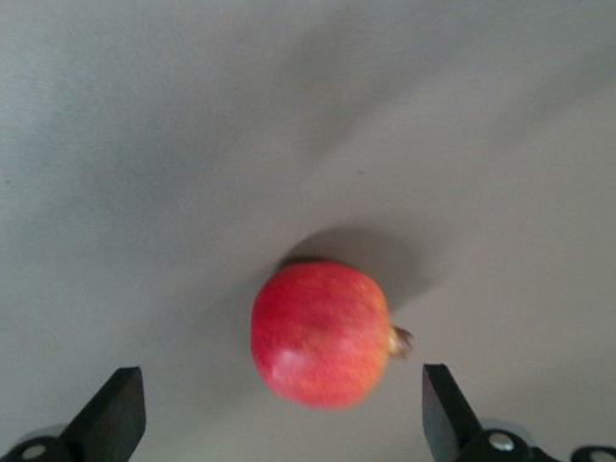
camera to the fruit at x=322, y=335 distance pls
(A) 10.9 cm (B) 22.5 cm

B

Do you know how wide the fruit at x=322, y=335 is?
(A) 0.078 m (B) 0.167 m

A

